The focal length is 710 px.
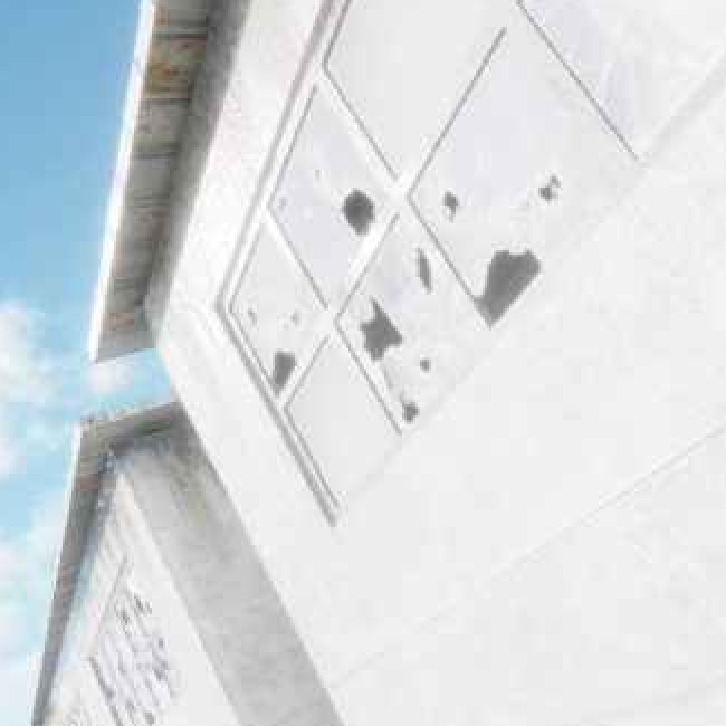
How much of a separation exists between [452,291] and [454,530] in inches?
54.4

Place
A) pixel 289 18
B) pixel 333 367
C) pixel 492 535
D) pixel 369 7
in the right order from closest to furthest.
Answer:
pixel 492 535
pixel 289 18
pixel 369 7
pixel 333 367

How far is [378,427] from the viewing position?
298 inches

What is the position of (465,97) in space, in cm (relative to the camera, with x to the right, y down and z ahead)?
(50, -124, 357)

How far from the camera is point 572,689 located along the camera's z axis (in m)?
3.54

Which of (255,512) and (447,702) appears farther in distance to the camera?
(255,512)

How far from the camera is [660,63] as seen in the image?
374 inches

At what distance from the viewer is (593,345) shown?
310 cm

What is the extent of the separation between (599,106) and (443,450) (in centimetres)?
193

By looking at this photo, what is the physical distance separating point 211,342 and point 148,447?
151 inches

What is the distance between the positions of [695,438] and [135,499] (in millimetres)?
7660

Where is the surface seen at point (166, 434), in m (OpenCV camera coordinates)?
(-2.59, 1.01, 9.73)

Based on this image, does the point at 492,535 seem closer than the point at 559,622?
No

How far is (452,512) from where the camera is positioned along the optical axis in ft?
13.4

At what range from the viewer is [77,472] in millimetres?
9436

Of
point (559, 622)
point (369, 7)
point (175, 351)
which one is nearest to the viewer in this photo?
point (559, 622)

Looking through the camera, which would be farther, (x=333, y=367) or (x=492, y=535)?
(x=333, y=367)

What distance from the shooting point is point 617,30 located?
321 inches

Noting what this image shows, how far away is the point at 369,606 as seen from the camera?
16.5 ft

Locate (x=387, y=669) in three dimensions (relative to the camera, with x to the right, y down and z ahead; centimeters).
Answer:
(18, 226, 501)

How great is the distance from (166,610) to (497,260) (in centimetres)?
646

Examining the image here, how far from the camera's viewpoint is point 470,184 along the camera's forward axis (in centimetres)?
920

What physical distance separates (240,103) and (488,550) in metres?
3.34
